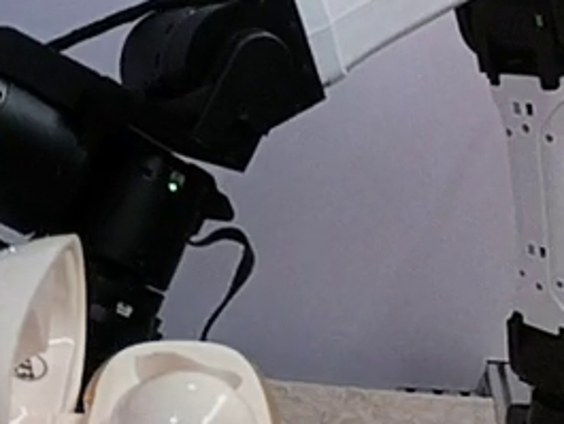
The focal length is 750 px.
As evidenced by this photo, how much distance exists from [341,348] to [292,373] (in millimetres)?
65

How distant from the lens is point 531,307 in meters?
0.553

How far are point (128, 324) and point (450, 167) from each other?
0.544 metres

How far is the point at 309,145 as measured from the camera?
2.620 ft

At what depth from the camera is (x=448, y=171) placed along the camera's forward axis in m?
0.778

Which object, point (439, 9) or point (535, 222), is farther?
point (535, 222)

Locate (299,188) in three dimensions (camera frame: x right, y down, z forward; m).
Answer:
(0.018, -0.025, 0.810)

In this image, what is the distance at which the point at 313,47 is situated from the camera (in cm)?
32.0

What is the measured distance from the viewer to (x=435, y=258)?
80.1 centimetres

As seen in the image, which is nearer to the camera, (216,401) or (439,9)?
(216,401)

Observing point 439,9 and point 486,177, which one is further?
point 486,177

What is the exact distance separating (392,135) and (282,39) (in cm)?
48.5

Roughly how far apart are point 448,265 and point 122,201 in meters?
0.565

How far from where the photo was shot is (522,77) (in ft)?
1.549

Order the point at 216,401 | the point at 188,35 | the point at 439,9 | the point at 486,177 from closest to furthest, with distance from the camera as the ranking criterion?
the point at 216,401 < the point at 188,35 < the point at 439,9 < the point at 486,177

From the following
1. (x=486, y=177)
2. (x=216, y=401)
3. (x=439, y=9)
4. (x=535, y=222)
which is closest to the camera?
(x=216, y=401)

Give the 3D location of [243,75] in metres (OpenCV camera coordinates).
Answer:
(-0.015, -0.055, 0.299)

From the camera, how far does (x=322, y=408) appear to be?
2.352ft

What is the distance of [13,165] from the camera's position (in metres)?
0.270

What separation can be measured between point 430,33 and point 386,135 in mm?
116

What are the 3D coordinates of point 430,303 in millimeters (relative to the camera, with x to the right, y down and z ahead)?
(164, 100, 811)

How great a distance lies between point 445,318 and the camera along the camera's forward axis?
812 mm

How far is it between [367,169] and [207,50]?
0.508 metres
